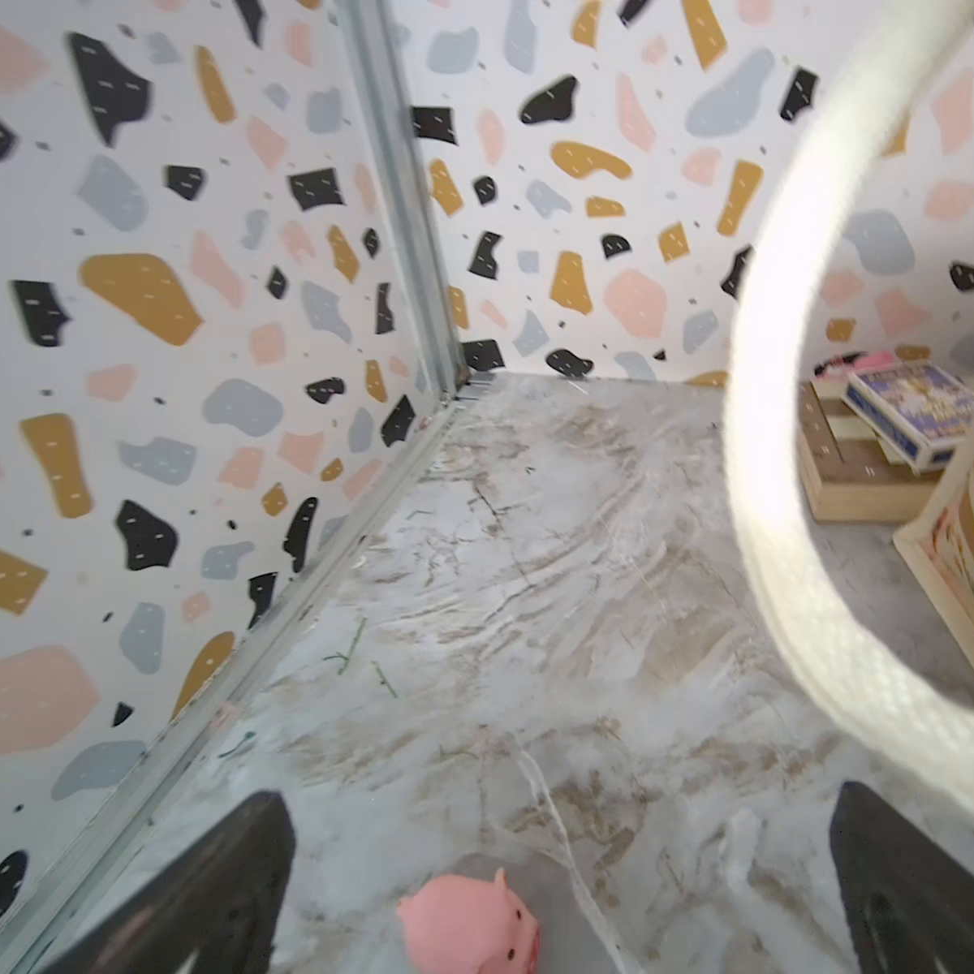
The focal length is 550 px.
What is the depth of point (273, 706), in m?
0.283
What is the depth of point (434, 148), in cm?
46.8
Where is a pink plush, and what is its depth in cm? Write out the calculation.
Location: (469, 928)
Endpoints: (402, 921), (536, 921)
Span in the image = 536 - 402 = 134 px
Real span ≈ 4.6 cm
Depth = focal length · real span / span in the image = 550 · 4.6 / 134 = 18.9 cm
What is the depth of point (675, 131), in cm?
41.3
